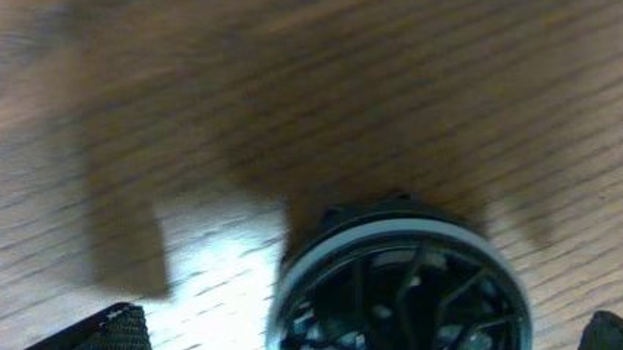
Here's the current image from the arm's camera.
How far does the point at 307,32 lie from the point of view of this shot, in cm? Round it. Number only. 9
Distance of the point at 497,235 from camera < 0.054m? no
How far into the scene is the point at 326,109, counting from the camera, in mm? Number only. 98
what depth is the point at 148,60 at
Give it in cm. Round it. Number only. 10
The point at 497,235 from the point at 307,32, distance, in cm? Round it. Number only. 6
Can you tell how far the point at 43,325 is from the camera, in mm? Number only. 113
